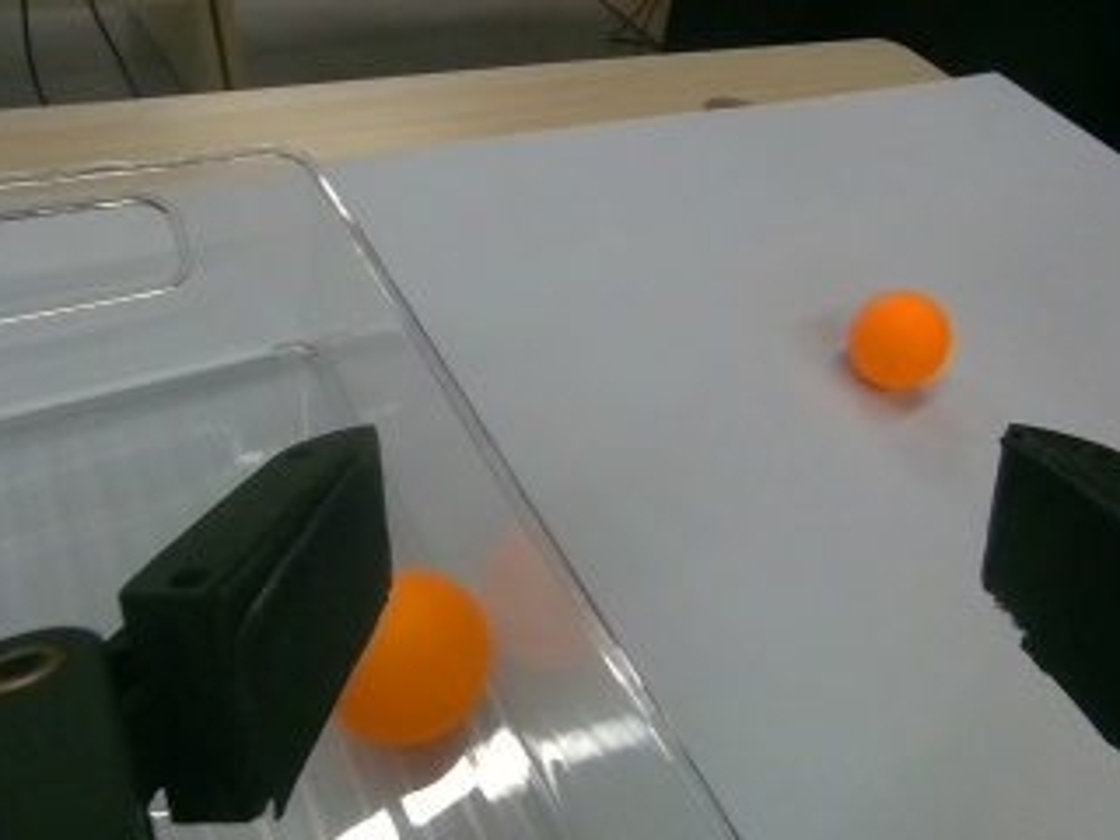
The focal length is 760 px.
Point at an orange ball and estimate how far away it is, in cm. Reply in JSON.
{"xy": [418, 673], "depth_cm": 17.0}
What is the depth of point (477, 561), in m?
0.184
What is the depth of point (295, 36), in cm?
166.7
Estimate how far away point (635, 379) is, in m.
0.292
